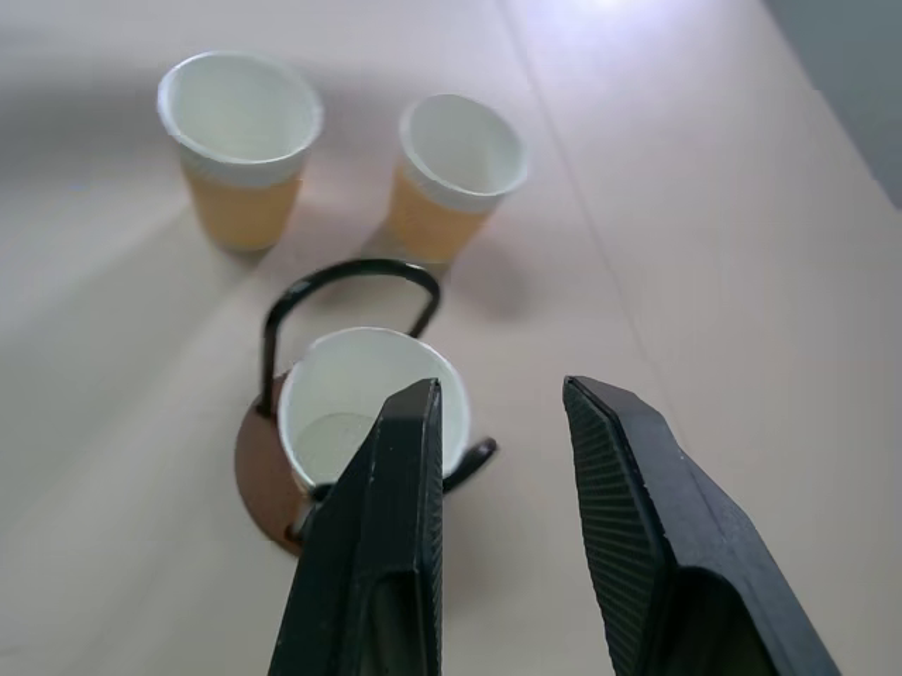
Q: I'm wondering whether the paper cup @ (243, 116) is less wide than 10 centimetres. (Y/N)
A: Y
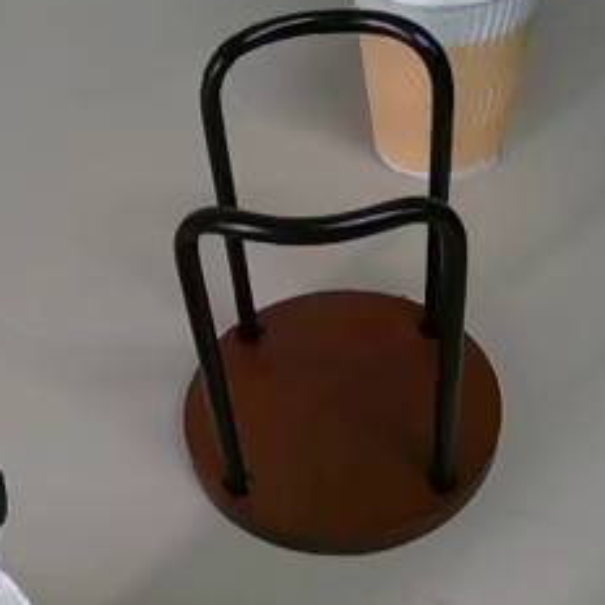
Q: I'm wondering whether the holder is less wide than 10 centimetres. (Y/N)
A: Y
